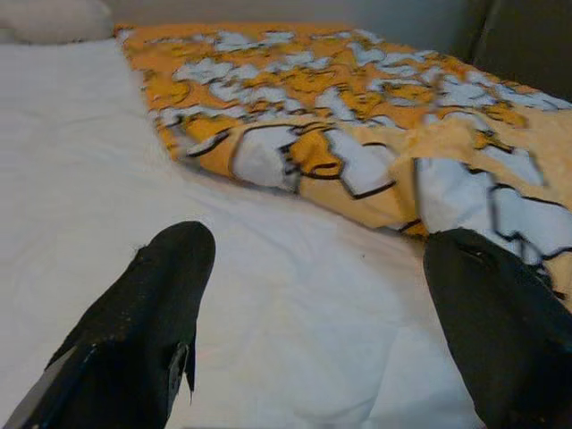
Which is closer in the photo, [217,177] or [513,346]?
[513,346]

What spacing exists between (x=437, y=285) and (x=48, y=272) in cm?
35.9

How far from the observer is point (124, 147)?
525 mm

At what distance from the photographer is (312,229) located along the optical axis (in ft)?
1.328

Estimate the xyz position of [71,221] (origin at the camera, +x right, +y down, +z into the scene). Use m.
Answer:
(-0.237, 0.003, 0.396)

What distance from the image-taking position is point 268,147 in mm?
441

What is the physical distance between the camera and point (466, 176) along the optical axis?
1.153ft

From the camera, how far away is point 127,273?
73mm

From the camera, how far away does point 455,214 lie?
0.326 metres

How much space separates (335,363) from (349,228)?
16.0 centimetres

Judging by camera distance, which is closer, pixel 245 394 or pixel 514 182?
pixel 245 394

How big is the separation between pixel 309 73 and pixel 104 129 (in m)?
0.461

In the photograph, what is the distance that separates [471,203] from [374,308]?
131mm

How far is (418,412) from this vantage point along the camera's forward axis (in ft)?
0.931

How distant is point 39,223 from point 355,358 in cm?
35.1

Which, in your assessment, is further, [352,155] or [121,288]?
[352,155]

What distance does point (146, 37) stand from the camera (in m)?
0.960

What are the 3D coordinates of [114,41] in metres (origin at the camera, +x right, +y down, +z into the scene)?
(-0.459, -0.466, 0.949)

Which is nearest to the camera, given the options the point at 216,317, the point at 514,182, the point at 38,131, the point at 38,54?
the point at 216,317

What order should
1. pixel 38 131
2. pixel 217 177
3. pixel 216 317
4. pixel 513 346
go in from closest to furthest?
pixel 513 346 < pixel 216 317 < pixel 217 177 < pixel 38 131

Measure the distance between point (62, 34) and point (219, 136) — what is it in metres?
0.762

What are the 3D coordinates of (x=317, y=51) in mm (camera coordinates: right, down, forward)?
(77, -448, 972)

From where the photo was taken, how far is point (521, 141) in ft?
1.945
